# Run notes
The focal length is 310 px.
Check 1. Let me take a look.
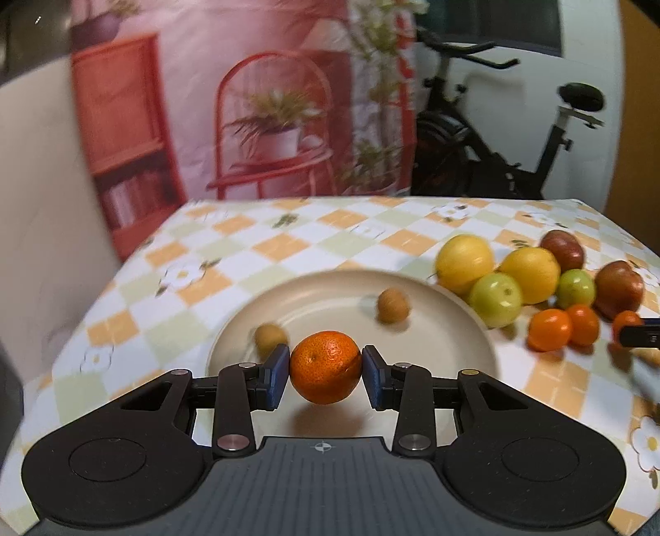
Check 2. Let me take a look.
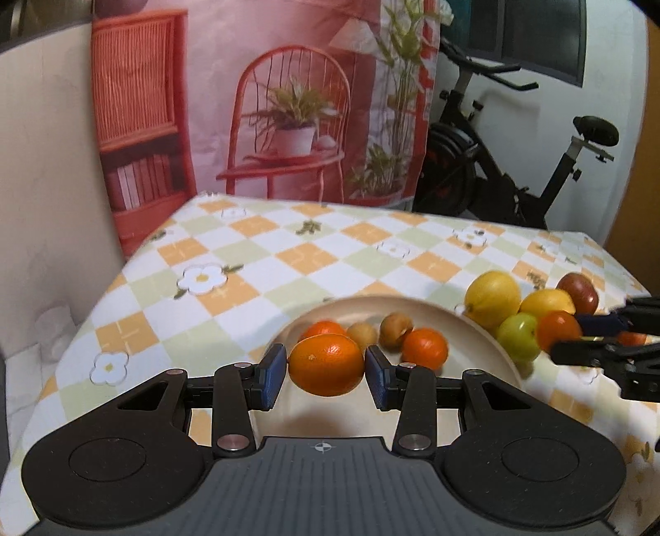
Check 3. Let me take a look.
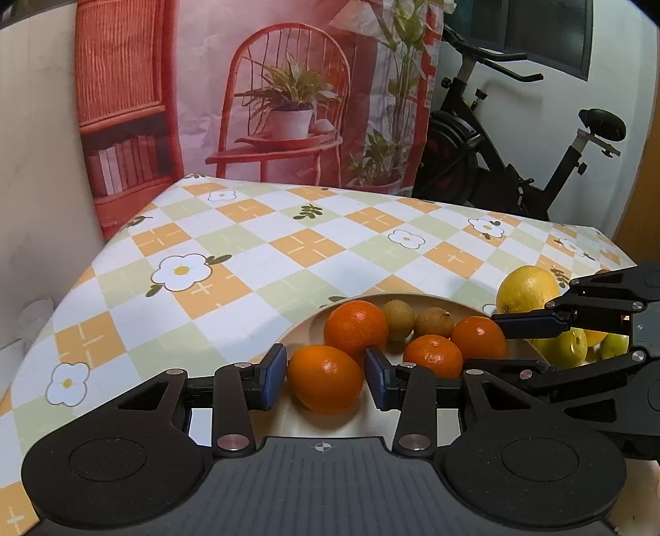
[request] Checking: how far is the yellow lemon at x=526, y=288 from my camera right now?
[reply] About 0.203 m
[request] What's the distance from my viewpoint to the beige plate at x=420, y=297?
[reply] About 0.214 m
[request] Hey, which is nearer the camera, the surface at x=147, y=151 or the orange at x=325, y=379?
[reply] The orange at x=325, y=379
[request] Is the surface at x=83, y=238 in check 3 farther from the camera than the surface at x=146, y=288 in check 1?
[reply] Yes
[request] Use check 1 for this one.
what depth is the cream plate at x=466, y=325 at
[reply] About 0.218 m
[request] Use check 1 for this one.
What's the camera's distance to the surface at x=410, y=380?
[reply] About 0.096 m
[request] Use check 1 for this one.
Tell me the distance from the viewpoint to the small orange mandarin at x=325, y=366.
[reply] About 0.138 m
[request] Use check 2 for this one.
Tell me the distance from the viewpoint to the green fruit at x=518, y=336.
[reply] About 0.222 m
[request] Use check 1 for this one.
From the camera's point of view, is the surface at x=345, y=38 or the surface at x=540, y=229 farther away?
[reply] The surface at x=345, y=38
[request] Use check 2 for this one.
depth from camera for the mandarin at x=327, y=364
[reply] About 0.139 m
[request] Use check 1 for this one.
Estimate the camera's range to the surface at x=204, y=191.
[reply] About 0.750 m
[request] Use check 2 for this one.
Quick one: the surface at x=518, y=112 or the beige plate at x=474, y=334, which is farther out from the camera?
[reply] The surface at x=518, y=112
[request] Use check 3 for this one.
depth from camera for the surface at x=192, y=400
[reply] About 0.088 m
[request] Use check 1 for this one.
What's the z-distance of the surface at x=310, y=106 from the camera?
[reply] About 0.854 m
